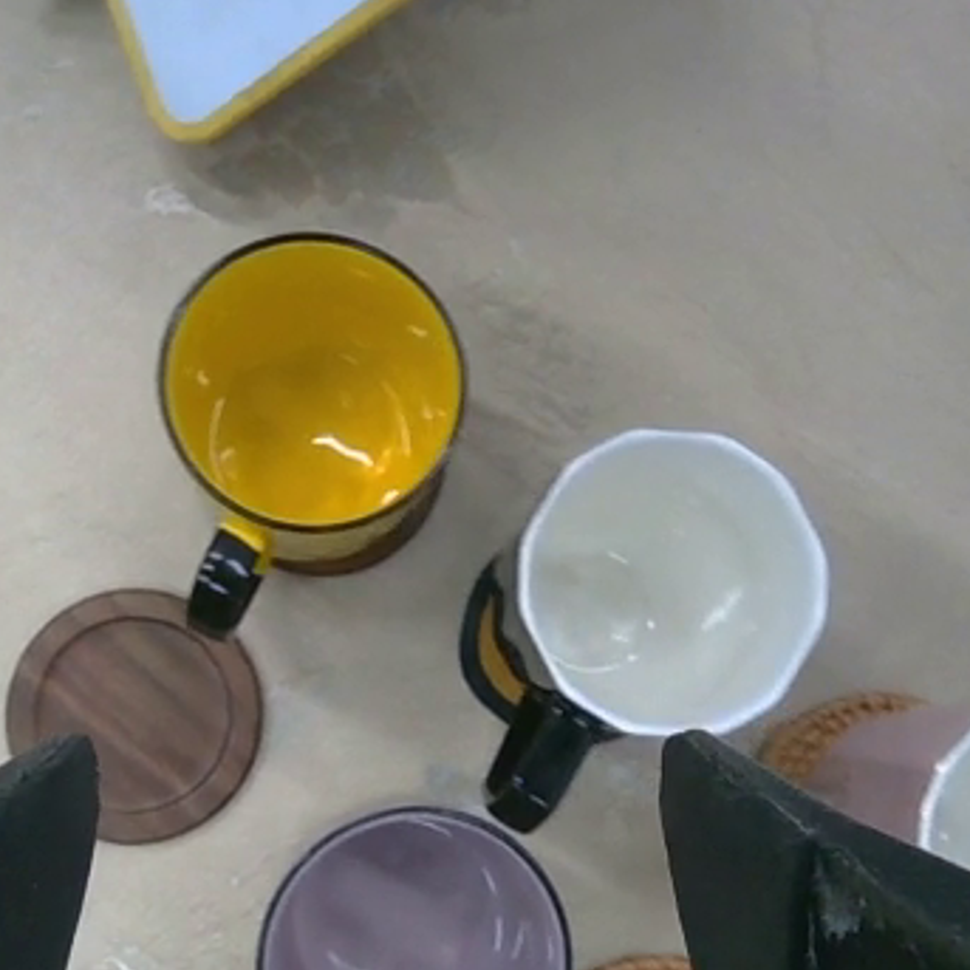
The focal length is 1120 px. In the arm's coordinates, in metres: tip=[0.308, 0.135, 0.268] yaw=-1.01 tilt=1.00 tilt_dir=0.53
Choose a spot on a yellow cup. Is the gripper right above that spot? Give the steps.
Yellow cup: at (315, 371)
Spot straight below the gripper: (350, 755)
Offset right in the picture ≈ -0.013 m
Offset up in the picture ≈ 0.137 m
Picture right, in the arm's axes = (cos(yaw), sin(yaw)) = (cos(-1.01), sin(-1.01)) = (0.532, -0.847)
Picture up, in the arm's axes = (-sin(yaw), cos(yaw)) = (0.847, 0.532)
Move = offset right * picture right + offset up * picture up = -0.013 * (0.532, -0.847) + 0.137 * (0.847, 0.532) = (0.109, 0.084) m
Goal = tip + move = (0.308, 0.135) + (0.109, 0.084) = (0.417, 0.219) m
Distance to move = sqrt(0.109^2 + 0.084^2) = 0.138 m
Lined up (within 0.02 m)? 0.138 >= 0.02, so no
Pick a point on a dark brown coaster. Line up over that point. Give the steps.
Dark brown coaster: at (162, 697)
Spot straight below the gripper: (350, 755)
Offset right in the picture ≈ -0.067 m
Offset up in the picture ≈ 0.021 m
Picture right, in the arm's axes = (cos(yaw), sin(yaw)) = (cos(-1.01), sin(-1.01)) = (0.532, -0.847)
Picture up, in the arm's axes = (-sin(yaw), cos(yaw)) = (0.847, 0.532)
Move = offset right * picture right + offset up * picture up = -0.067 * (0.532, -0.847) + 0.021 * (0.847, 0.532) = (-0.018, 0.068) m
Goal = tip + move = (0.308, 0.135) + (-0.018, 0.068) = (0.290, 0.203) m
Distance to move = sqrt((-0.018)^2 + 0.068^2) = 0.070 m
Lined up before the move (within 0.02 m)? 0.070 >= 0.02, so no
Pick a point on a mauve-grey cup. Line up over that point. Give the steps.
Mauve-grey cup: at (414, 937)
Spot straight below the gripper: (350, 755)
Offset right in the picture ≈ 0.022 m
Offset up in the picture ≈ -0.063 m
Picture right, in the arm's axes = (cos(yaw), sin(yaw)) = (cos(-1.01), sin(-1.01)) = (0.532, -0.847)
Picture up, in the arm's axes = (-sin(yaw), cos(yaw)) = (0.847, 0.532)
Move = offset right * picture right + offset up * picture up = 0.022 * (0.532, -0.847) + (-0.063) * (0.847, 0.532) = (-0.042, -0.052) m
Goal = tip + move = (0.308, 0.135) + (-0.042, -0.052) = (0.266, 0.083) m
Distance to move = sqrt((-0.042)^2 + (-0.052)^2) = 0.067 m
Lined up before the move (within 0.02 m)? 0.067 >= 0.02, so no
